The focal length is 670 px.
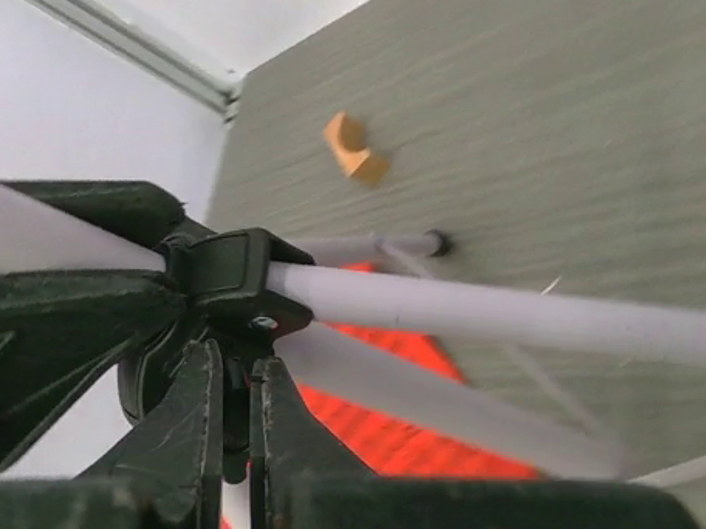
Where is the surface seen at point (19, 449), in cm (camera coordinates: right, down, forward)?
(-8.5, 4.7, 15.8)

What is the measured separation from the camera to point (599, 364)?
371mm

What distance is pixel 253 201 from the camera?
694 mm

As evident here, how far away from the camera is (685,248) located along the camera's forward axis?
36.5 centimetres

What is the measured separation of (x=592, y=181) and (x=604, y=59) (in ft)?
0.279

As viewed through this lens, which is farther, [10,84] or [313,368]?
[10,84]

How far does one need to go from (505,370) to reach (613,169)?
0.131 meters

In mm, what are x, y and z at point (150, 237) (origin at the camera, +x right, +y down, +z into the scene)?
(-49, -7, 159)

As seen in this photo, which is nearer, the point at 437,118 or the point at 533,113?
the point at 533,113

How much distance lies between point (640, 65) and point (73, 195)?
37.6cm

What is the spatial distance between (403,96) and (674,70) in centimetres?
22.2

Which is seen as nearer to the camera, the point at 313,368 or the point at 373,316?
the point at 373,316

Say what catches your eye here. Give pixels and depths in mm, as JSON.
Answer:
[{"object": "black collar", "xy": [237, 271], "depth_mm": 147}]

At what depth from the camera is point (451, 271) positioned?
469mm

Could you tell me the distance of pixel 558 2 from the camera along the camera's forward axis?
19.49 inches

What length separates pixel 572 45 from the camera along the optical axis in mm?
471

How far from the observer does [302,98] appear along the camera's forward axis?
70.0cm

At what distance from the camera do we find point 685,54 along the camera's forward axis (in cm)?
40.9
